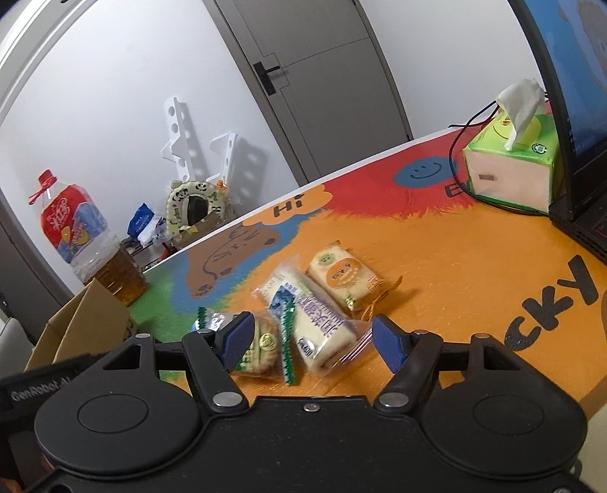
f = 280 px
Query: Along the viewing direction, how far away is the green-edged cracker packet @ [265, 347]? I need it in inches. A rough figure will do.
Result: 8
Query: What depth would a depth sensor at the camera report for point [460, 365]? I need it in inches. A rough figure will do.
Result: 3
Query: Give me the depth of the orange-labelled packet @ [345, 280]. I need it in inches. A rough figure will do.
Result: 9
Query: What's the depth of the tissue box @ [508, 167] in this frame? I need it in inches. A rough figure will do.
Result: 8
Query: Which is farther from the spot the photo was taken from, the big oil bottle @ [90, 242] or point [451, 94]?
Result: point [451, 94]
